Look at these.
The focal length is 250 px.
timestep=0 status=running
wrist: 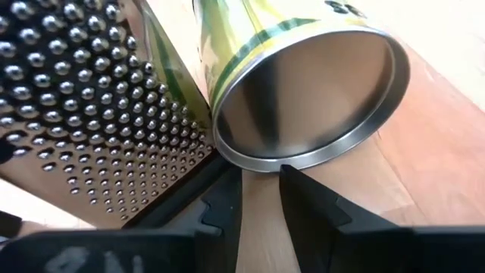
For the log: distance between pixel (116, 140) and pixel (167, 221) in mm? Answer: approximately 48 millimetres
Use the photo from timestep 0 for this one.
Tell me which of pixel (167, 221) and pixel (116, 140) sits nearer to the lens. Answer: pixel (116, 140)
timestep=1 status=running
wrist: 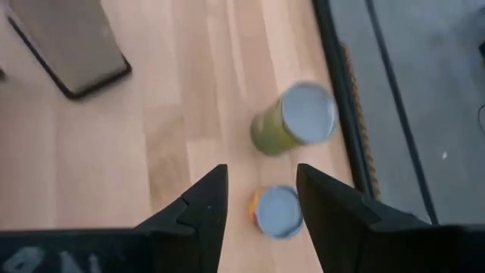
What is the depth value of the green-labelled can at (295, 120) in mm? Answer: approximately 256 millimetres
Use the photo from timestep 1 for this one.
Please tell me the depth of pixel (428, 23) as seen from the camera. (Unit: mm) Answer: approximately 1844 millimetres
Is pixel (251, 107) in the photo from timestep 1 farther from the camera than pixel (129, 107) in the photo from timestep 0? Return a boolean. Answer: true
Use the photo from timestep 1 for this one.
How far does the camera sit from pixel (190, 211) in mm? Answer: approximately 64 millimetres
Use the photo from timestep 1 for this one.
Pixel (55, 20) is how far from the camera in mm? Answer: approximately 182 millimetres
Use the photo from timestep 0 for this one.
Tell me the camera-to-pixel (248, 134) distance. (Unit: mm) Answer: approximately 101 millimetres
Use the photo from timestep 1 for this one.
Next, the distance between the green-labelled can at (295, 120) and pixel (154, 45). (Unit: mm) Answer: approximately 213 millimetres
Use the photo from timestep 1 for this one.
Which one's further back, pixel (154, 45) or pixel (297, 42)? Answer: pixel (297, 42)
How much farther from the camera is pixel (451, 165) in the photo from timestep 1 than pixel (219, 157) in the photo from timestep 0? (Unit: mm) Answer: 1500 millimetres
